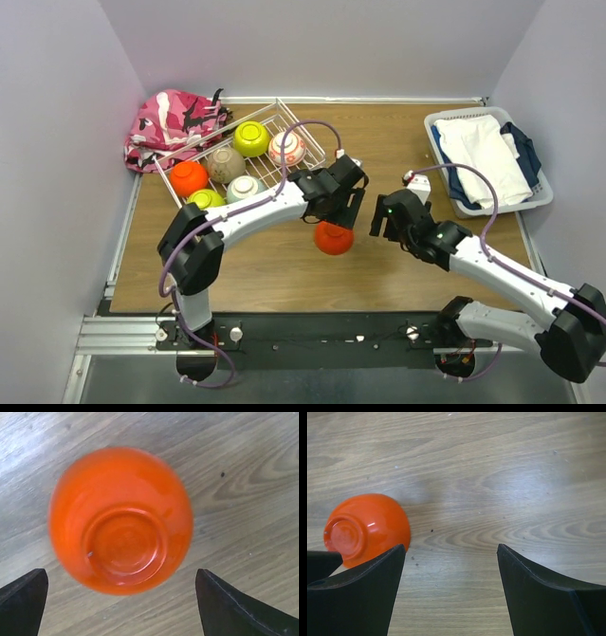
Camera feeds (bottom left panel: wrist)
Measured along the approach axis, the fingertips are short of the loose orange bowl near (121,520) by 41 millimeters.
